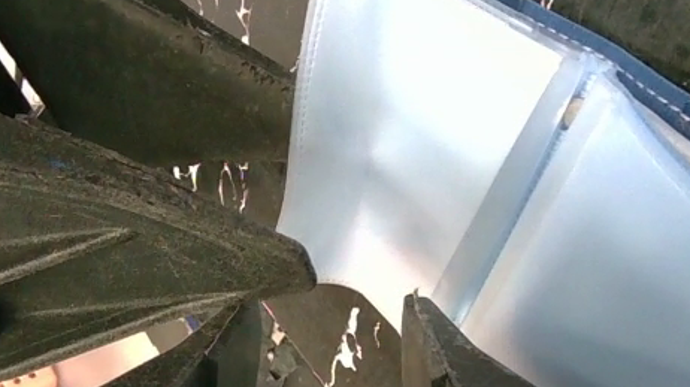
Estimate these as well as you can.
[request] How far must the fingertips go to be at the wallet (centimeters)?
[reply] 5.1 cm
